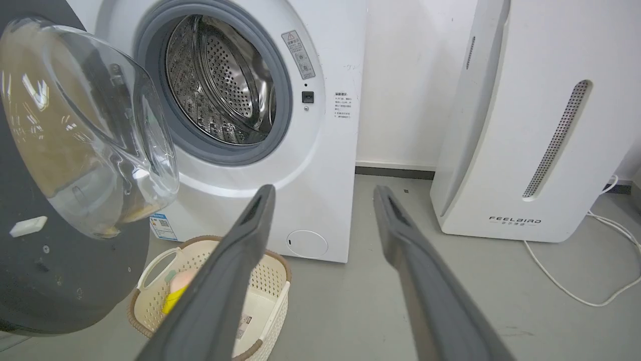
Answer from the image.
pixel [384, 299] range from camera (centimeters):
63
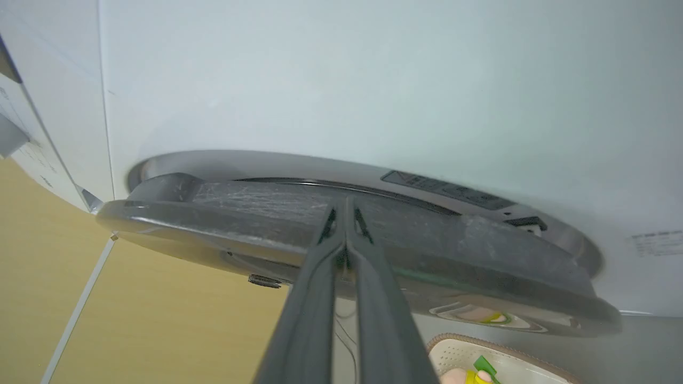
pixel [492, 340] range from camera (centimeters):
49
